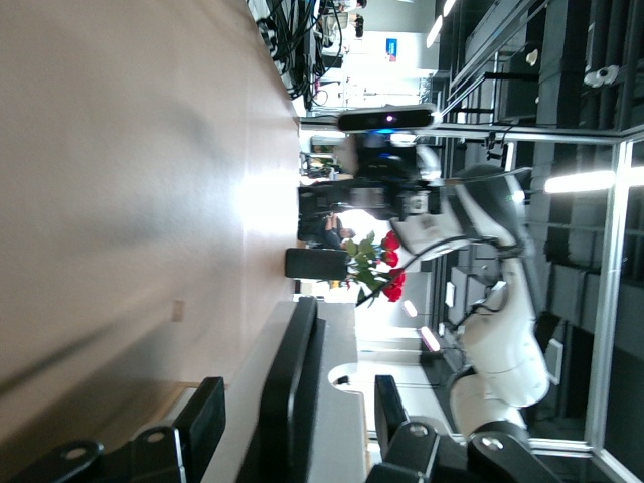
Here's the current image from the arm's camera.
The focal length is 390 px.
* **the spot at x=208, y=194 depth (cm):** 51.5
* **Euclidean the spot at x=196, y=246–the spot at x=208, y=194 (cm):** 7.8
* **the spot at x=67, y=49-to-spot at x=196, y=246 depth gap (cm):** 23.3
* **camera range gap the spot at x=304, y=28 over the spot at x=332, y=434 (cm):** 83.2
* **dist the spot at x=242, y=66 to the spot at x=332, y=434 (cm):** 62.2
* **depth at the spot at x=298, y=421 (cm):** 18.7
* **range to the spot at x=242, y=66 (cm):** 65.2
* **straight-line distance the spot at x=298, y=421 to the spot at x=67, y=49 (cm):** 26.2
